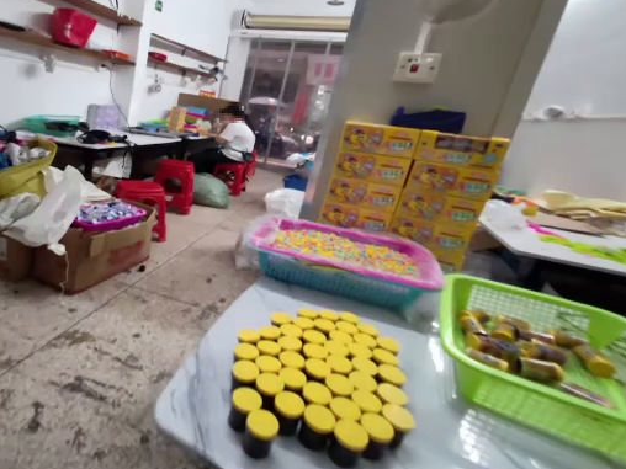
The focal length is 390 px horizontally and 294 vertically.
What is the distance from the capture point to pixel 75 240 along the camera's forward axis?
4.794ft

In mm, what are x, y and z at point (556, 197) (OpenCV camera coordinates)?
(1151, -279, 2303)

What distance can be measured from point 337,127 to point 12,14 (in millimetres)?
2145

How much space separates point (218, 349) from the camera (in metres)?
0.598

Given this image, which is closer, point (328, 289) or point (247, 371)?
point (247, 371)

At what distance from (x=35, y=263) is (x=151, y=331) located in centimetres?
72.6

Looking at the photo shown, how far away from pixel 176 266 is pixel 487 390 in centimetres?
174.1

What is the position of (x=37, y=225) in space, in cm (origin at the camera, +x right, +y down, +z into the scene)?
(-107.5, -1.6, 134.1)

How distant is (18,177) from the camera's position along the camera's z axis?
5.047 feet

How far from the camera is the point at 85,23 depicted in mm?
1863

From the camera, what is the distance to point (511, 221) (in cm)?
183.2

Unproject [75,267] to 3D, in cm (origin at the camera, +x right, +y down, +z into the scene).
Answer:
(-98.1, 20.8, 150.7)

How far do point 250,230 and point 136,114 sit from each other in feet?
9.765

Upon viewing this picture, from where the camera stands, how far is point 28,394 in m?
1.193

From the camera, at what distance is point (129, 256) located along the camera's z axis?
1830 millimetres

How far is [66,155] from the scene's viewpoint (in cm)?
184.8

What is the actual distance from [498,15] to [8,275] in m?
2.244

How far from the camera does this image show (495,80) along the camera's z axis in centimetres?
93.8

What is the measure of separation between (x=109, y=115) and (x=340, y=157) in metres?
2.757
